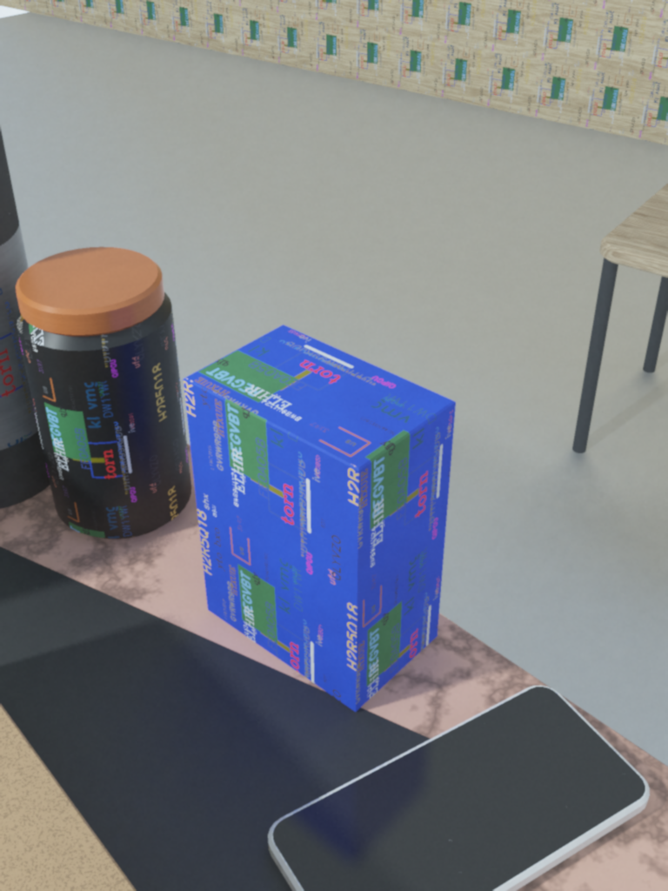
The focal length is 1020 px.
Input: Compute the norm of the vector from point (4,244) to the jar at (105,389). (Unit: cm) Just the number.
Output: 9.5
Input: Pick the nearer of the jar at (105,389) and the phone at (466,807).
Output: phone
Input: Straight-line distance, the phone at (466,807) to the box at (321,507) in cm? Just the number.
Output: 13.8
Input: camera to the box at (321,507) distance pls
(Unit: cm) Just the number.
Output: 41.9
Input: I want to know how far point (59,399) is from the camera. (Unit: cm) Just the number.
Output: 51.6
Input: Could you estimate how far point (322,846) is from the camera in cm? Just the number.
Output: 41.1
Input: i need the depth for point (367,382)
(Unit: cm) Just the number.
Output: 44.1
Input: How far does point (558,55) lie from the point of view of this shot in cm? Just the number.
Output: 362.1
